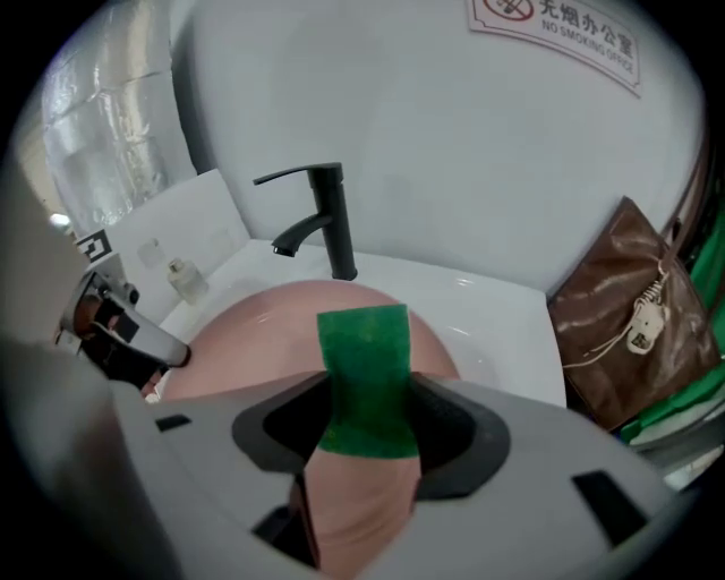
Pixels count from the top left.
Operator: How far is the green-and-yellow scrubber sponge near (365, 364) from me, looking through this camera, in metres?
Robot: 0.099 m
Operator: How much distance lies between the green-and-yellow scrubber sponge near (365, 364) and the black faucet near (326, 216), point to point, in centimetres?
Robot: 18.4 cm
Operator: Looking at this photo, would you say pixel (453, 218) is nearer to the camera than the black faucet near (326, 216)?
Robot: no
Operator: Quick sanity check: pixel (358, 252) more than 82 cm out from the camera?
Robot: no
